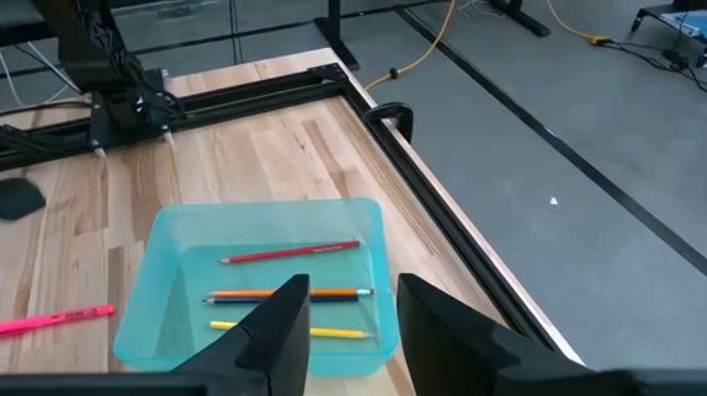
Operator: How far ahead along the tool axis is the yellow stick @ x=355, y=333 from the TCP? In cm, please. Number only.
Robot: 25.8
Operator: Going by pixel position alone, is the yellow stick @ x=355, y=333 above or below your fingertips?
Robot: below
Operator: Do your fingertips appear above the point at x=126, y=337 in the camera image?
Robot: yes
